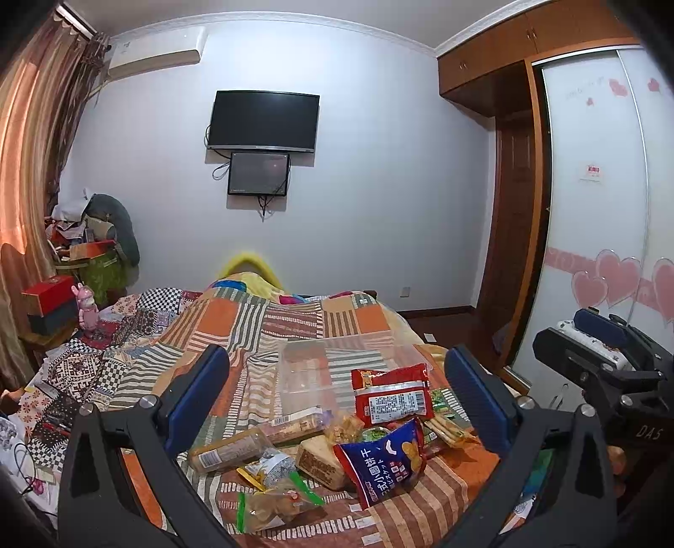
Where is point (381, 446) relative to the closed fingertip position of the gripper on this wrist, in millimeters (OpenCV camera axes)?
(48, 154, 103)

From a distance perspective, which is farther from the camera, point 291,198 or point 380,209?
point 380,209

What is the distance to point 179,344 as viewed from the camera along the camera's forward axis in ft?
2.03

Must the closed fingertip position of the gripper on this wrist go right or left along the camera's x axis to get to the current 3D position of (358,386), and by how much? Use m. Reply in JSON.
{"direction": "right", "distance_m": 0.030}

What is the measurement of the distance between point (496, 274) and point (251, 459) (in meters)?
2.34

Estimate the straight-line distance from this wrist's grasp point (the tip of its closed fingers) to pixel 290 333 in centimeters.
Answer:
66.5

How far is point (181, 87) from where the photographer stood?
1.22m

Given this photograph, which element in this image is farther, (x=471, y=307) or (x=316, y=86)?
(x=471, y=307)

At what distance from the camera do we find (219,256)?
1.63 metres

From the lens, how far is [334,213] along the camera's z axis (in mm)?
1768

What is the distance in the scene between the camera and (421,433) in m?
0.26

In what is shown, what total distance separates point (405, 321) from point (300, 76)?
1.72m

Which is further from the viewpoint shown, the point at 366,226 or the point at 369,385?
the point at 366,226

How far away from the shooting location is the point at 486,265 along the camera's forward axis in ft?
7.07

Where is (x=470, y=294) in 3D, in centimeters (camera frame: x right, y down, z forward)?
(131.3, 21.5, 232.5)

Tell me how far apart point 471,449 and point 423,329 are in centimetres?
179.8

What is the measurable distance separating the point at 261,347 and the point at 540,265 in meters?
1.39

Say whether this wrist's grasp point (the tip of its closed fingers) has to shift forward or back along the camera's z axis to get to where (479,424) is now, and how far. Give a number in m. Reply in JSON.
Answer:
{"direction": "back", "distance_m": 0.051}

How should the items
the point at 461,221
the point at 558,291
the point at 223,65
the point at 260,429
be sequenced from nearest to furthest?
the point at 260,429 < the point at 558,291 < the point at 223,65 < the point at 461,221

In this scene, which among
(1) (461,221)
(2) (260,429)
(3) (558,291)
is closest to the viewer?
(2) (260,429)

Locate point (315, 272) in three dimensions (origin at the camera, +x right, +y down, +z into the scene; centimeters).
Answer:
(-15.7, -0.1, 184.8)

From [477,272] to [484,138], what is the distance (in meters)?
1.31

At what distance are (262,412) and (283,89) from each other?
1.85 meters

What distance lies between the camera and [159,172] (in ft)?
4.45

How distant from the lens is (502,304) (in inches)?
75.22

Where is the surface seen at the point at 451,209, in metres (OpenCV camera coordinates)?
(0.966, -0.538, 2.010)

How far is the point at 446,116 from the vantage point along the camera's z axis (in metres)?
1.78
